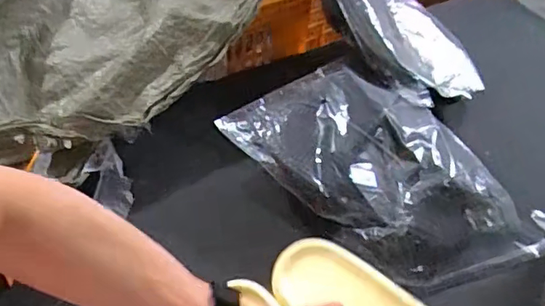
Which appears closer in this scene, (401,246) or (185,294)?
(185,294)

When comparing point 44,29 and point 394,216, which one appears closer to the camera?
point 394,216

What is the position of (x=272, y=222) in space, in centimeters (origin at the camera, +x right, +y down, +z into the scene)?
(-0.1, 8.7, 64.0)

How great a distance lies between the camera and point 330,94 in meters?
0.66

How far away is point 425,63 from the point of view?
76.4cm

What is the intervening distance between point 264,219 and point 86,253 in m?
0.34

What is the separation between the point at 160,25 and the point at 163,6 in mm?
32

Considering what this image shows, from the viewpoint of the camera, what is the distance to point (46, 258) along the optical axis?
310 mm

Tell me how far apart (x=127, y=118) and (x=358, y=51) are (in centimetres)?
32.9

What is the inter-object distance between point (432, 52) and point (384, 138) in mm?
215

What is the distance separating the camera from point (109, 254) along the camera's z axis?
1.068 ft

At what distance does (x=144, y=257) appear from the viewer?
1.125ft

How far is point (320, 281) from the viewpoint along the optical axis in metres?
0.49

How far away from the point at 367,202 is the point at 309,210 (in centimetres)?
6.8

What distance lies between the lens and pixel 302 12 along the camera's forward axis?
797mm

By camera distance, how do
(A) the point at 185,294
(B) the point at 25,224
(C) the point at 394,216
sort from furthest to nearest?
(C) the point at 394,216 → (A) the point at 185,294 → (B) the point at 25,224

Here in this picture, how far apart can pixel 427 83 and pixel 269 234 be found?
0.964ft

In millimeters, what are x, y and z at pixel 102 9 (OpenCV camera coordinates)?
(-233, -196, 690)

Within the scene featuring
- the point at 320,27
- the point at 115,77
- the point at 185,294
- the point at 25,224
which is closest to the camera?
the point at 25,224

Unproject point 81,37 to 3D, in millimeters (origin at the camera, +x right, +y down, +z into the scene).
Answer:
(-259, -157, 679)

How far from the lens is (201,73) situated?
0.66 metres

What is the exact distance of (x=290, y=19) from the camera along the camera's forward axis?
2.622 ft

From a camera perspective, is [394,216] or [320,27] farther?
[320,27]
